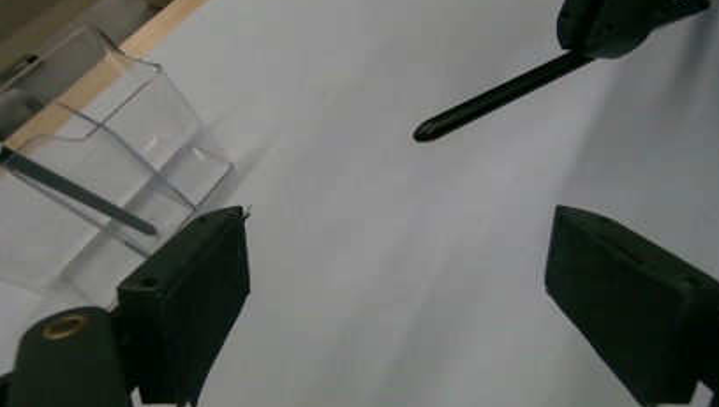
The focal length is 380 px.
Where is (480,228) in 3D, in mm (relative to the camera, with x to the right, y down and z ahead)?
(67, 14, 211)

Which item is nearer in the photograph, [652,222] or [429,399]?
[429,399]

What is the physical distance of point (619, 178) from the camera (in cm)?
20.8

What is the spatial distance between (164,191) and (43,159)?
0.218ft

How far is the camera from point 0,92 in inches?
7.81

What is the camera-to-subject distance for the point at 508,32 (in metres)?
0.291

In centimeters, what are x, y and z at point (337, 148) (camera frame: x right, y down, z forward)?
(-1.5, -3.8, 26.4)

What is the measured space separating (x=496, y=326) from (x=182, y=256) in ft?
0.509

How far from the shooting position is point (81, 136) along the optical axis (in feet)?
0.736

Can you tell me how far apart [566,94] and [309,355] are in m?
0.224

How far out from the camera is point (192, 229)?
84 millimetres

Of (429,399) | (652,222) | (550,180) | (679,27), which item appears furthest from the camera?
(679,27)

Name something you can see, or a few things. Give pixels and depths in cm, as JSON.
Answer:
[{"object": "box", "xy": [173, 125], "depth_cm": 22.2}]

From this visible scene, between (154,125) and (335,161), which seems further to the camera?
(335,161)

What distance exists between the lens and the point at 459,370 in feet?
0.574

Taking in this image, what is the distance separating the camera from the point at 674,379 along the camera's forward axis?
6.5cm

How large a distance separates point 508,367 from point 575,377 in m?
0.027

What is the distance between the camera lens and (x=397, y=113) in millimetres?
270
